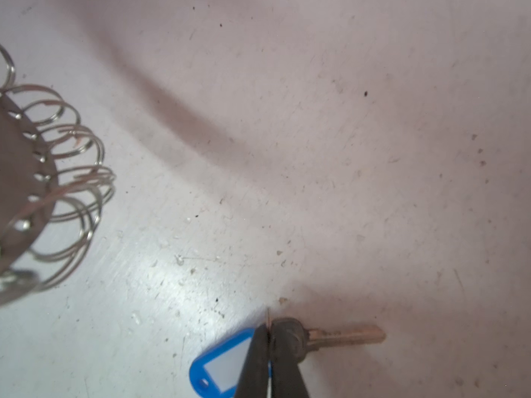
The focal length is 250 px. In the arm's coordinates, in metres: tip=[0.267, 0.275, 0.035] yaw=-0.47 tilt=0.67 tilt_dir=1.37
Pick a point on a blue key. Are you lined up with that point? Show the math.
Blue key: pixel (344, 337)
Where the gripper would land if it went straight down: (273, 320)
Offset right in the picture ~ 0.032 m
Offset up in the picture ~ -0.005 m
Picture right, in the arm's axes = (cos(yaw), sin(yaw)) = (cos(-0.47), sin(-0.47)) = (0.892, -0.453)
Picture up, in the arm's axes = (-sin(yaw), cos(yaw)) = (0.453, 0.892)
Move = offset right * picture right + offset up * picture up = 0.032 * (0.892, -0.453) + (-0.005) * (0.453, 0.892) = (0.026, -0.019) m
Target = tip + move = (0.267, 0.275) + (0.026, -0.019) = (0.293, 0.256) m
Length of the move = sqrt(0.026**2 + (-0.019)**2) = 0.032 m
Lined up (within 0.02 m)? 0.032 >= 0.02, so no
